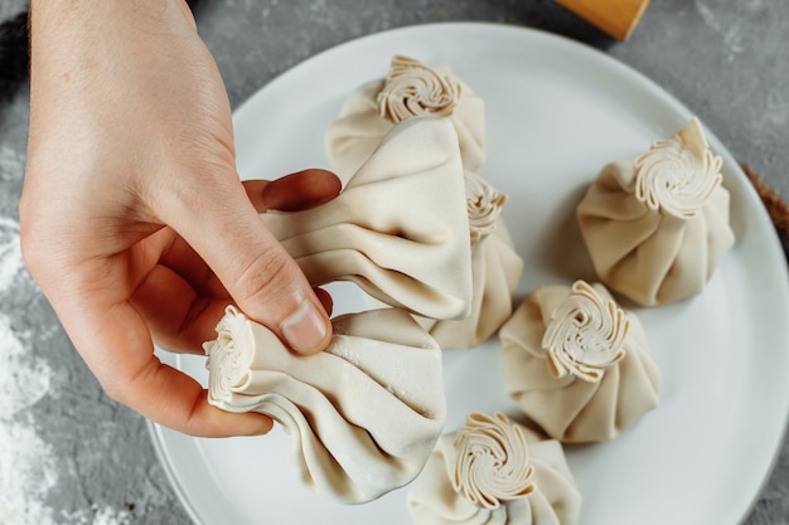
[request] Give me the depth of the khinkali dumpling at [338, 397]. Round it.
[reply] 43cm
[request] Find which of the point at [535, 374] and the point at [146, 102] lies farther from the camera.
[reply] The point at [535, 374]
[request] Camera-to-point at [768, 419] range? Round it.
[reply] 57cm
